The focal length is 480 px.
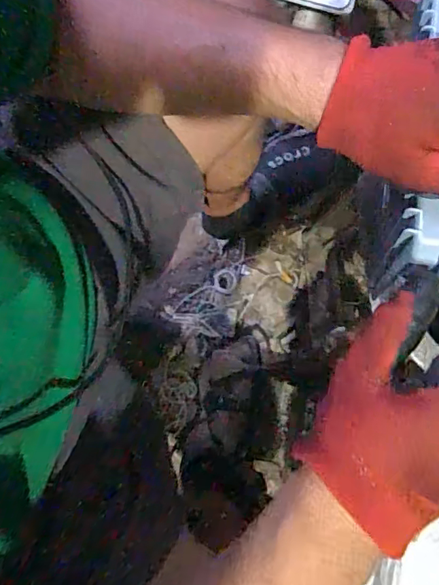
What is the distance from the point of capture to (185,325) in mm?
886

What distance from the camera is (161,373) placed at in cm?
88.6

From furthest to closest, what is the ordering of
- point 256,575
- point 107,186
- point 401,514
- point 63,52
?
point 107,186 > point 63,52 > point 256,575 > point 401,514

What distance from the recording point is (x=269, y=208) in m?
0.781

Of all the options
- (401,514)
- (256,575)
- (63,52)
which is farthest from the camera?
(63,52)

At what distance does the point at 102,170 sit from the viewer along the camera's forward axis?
0.421 m

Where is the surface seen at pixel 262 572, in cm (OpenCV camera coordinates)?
(2.4, 13.0, 26.3)

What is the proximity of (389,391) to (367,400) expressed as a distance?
12mm

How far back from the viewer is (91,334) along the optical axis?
0.426 metres

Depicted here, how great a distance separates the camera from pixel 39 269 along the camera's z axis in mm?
367

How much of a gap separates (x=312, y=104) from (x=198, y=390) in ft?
2.297

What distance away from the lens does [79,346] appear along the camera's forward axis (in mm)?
413

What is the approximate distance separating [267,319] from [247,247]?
5.35 inches

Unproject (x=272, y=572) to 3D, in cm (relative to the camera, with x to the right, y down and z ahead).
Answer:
(2.8, 12.9, 26.0)

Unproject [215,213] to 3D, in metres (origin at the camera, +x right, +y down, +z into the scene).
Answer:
(-0.004, -0.122, 0.701)

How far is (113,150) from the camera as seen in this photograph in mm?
411

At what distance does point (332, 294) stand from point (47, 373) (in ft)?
1.897

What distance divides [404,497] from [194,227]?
28.31 inches

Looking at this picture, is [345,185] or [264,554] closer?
[264,554]

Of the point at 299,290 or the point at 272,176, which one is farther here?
the point at 299,290

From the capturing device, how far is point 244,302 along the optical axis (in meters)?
0.878

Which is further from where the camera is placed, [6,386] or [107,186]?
[107,186]

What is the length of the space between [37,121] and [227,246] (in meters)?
0.555
